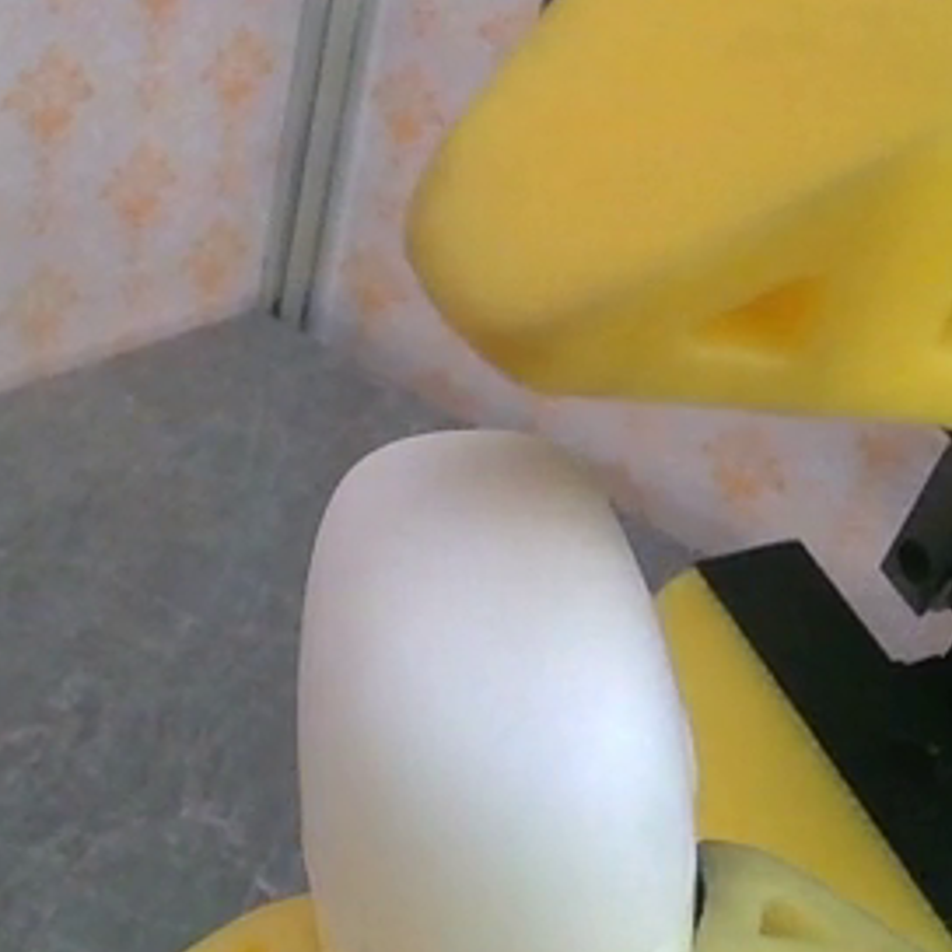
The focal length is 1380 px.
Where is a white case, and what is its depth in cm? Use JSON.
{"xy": [498, 733], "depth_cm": 6.5}
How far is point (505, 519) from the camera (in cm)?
7.4
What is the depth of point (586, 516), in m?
0.076
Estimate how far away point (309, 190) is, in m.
0.910
